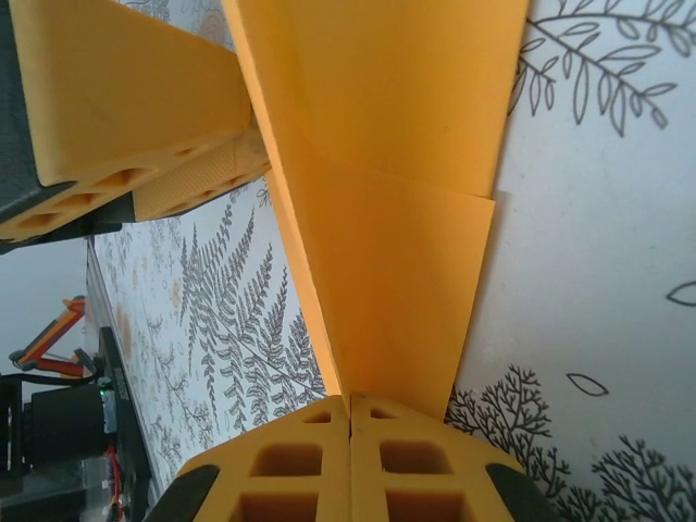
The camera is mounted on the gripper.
Euclidean distance, fingertips → the floral table cover located at x=609, y=218 in centimeters? Just the number.
6.4
